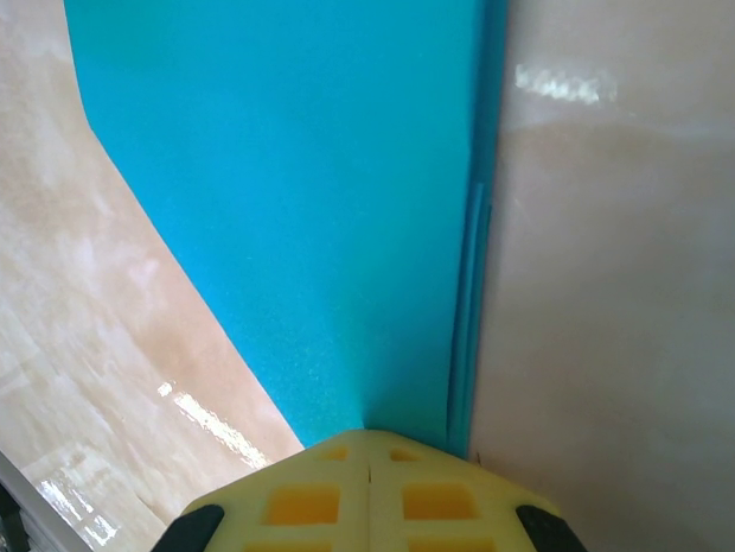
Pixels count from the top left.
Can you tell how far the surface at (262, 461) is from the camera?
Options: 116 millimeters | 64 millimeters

116 millimeters

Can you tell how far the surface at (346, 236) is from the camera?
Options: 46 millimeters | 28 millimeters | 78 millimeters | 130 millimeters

78 millimeters

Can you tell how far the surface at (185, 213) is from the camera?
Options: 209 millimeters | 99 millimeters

99 millimeters

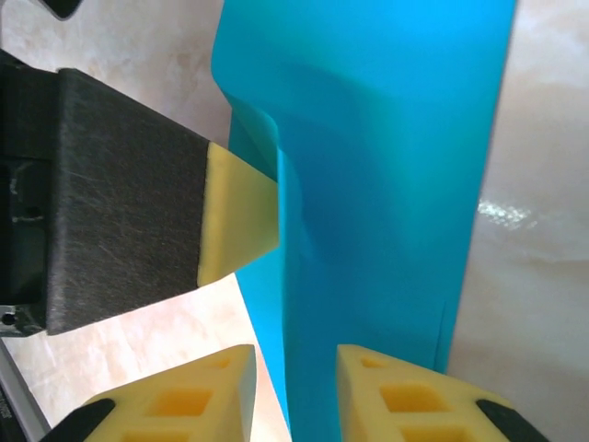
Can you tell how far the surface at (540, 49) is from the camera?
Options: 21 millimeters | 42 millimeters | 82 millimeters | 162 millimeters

82 millimeters

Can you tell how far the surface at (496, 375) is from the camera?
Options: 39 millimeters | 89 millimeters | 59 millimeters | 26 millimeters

89 millimeters

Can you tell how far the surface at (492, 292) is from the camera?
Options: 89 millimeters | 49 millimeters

89 millimeters

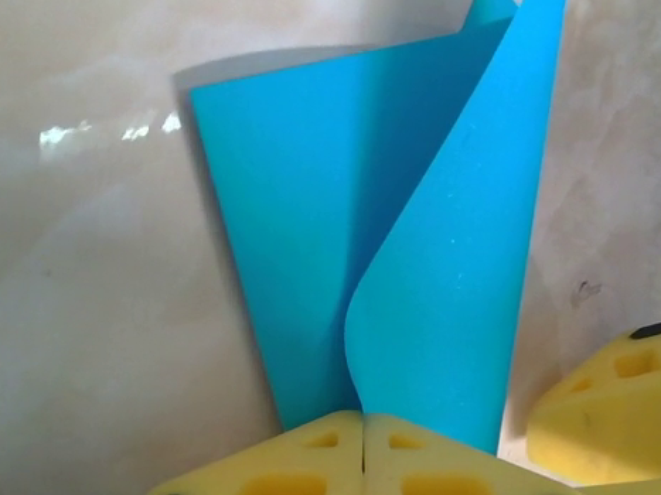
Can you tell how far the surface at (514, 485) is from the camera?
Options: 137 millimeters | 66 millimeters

66 millimeters

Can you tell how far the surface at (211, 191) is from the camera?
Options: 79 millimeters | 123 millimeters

79 millimeters

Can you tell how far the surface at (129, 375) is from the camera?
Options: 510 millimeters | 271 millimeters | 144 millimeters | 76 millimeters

76 millimeters

